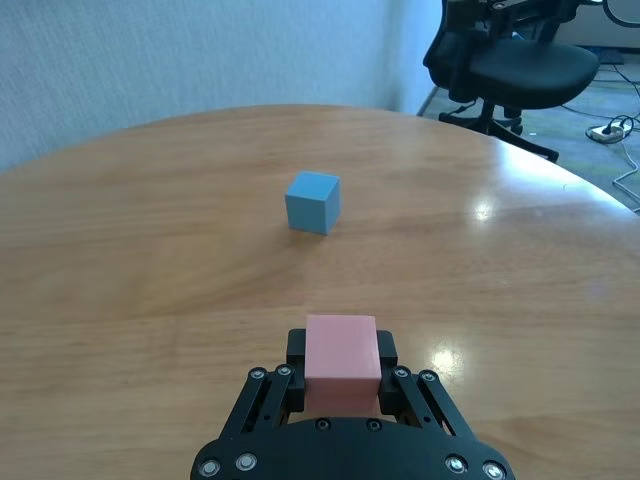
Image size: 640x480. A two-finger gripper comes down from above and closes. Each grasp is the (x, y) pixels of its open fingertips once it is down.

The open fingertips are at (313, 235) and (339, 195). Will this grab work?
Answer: Yes

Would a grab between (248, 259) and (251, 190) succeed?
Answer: No

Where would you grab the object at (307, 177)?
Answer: [[282, 205], [349, 218]]

